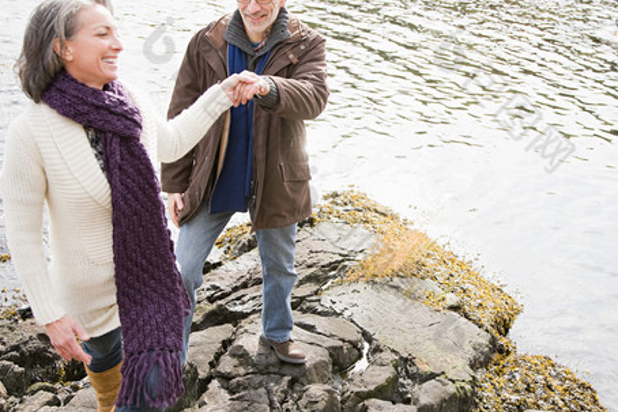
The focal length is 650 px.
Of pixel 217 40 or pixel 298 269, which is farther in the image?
pixel 298 269

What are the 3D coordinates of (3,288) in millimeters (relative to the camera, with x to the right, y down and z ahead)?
(-3152, 866, 6939)

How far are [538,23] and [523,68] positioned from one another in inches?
166

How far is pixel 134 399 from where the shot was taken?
315 cm

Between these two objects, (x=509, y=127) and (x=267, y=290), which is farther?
(x=509, y=127)

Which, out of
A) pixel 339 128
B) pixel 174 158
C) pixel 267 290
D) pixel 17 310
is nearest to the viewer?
pixel 174 158

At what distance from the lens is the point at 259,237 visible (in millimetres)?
4564

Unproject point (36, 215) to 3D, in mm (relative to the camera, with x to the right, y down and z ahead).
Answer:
(-1223, 46, 3020)

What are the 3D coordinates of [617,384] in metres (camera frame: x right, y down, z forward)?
(3.17, 1.83, 6.43)

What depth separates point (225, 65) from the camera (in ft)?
13.7

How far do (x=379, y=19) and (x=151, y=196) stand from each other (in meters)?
15.0

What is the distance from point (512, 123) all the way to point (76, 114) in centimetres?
1022

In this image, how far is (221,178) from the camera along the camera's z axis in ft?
13.9

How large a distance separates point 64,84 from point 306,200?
1.91 m

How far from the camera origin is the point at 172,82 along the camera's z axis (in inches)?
500

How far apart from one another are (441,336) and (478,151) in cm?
553

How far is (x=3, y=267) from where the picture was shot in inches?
288

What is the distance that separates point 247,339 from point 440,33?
511 inches

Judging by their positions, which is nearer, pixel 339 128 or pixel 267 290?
pixel 267 290

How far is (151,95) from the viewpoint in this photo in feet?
39.5

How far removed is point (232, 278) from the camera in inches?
255

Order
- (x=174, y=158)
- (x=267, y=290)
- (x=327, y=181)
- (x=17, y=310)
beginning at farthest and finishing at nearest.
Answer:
(x=327, y=181) → (x=17, y=310) → (x=267, y=290) → (x=174, y=158)

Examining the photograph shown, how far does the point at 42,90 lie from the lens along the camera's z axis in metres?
2.92
